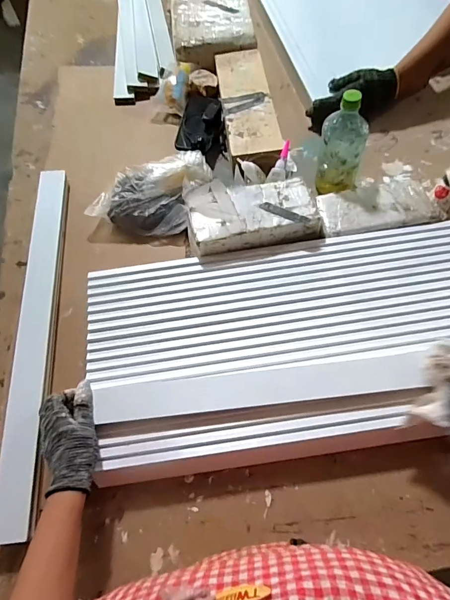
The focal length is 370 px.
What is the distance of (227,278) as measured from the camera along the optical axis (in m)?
0.658

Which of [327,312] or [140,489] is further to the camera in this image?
[327,312]

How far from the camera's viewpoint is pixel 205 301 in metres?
0.655

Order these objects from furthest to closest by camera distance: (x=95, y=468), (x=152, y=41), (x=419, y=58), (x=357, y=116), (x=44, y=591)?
(x=152, y=41), (x=419, y=58), (x=357, y=116), (x=95, y=468), (x=44, y=591)

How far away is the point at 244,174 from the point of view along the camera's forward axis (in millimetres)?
750

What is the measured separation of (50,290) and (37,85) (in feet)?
2.163

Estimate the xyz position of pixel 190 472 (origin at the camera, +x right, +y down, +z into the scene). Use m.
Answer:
(-0.050, 0.254, 0.549)

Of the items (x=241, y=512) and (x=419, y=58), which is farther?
(x=419, y=58)

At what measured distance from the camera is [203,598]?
0.708ft

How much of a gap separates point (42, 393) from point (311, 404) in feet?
1.372

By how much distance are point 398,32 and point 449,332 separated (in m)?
0.828

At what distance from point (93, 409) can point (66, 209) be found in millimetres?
429

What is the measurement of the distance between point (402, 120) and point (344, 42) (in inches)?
11.40

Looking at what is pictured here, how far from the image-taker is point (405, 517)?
1.654 feet

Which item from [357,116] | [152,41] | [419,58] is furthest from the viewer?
[152,41]

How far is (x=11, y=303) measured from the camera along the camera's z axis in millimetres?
689

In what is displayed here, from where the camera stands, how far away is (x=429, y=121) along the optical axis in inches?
33.92

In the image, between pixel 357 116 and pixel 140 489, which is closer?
pixel 140 489

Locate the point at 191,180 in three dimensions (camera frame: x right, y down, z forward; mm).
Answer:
(-67, -239, 740)

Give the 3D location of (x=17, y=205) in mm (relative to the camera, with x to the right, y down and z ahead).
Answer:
(-434, -198, 777)

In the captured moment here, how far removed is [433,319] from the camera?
0.615 metres

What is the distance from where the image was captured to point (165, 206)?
736 mm

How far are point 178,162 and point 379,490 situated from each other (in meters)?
0.664
